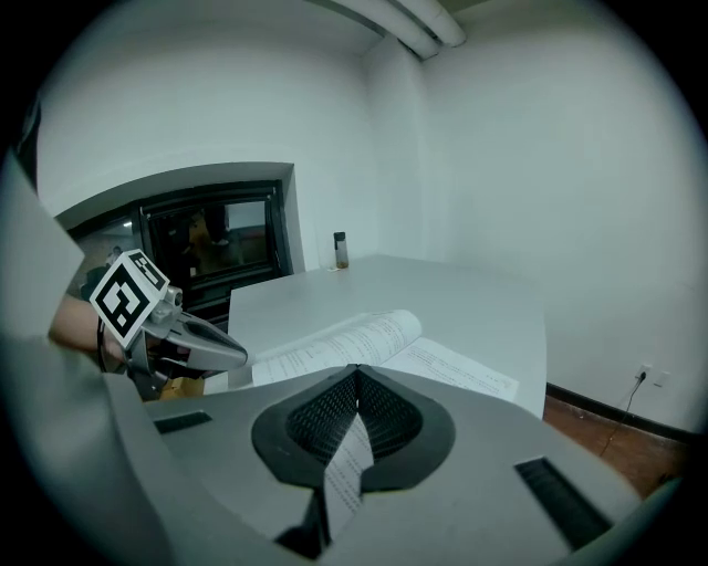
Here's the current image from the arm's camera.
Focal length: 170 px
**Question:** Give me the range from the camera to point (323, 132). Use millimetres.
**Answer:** Estimated at 785 millimetres.

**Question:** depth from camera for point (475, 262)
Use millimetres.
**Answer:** Its depth is about 908 millimetres.

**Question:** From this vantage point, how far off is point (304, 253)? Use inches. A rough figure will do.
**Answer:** Maybe 36 inches.

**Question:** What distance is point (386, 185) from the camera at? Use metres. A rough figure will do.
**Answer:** 1.03 metres, roughly.

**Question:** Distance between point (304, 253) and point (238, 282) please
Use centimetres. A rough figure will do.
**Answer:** Around 91 centimetres, point to point.

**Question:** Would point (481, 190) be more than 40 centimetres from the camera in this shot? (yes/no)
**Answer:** Yes

